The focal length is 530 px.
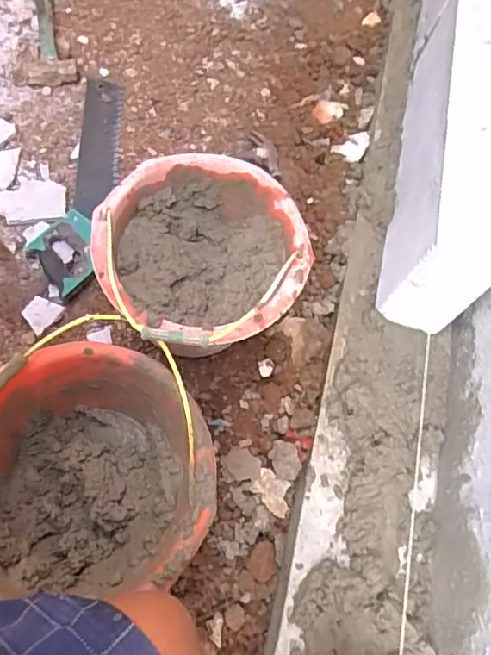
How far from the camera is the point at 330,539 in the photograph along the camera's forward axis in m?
0.727

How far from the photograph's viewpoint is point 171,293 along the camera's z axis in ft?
2.314

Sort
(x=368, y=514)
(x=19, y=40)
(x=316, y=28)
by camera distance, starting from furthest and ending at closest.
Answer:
(x=316, y=28) → (x=19, y=40) → (x=368, y=514)

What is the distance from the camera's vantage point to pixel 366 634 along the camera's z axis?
66.1 cm

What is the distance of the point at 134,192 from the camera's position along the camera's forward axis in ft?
2.470

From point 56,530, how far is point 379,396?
19.24 inches

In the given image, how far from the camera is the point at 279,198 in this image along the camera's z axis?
0.777 metres

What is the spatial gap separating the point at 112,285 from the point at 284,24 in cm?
99.5

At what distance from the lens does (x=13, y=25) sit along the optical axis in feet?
3.818

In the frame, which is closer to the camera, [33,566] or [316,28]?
[33,566]

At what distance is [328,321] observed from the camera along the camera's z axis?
927 millimetres

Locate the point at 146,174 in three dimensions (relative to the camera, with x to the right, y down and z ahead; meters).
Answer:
(-0.147, -0.218, 0.760)

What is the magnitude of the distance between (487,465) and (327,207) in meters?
0.550

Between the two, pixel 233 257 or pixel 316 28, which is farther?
pixel 316 28

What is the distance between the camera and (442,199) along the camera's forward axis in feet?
2.502

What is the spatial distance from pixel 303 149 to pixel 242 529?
74.7cm

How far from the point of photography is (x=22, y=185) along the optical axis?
0.959 metres

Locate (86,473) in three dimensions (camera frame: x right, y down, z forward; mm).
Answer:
(-196, 179, 627)

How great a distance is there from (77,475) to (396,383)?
1.588 feet

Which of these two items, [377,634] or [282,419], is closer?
[377,634]

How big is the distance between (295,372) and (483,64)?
579 millimetres

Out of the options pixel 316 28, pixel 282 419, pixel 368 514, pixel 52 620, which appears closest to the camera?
pixel 52 620

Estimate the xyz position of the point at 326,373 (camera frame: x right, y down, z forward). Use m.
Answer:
(0.120, 0.074, 0.853)
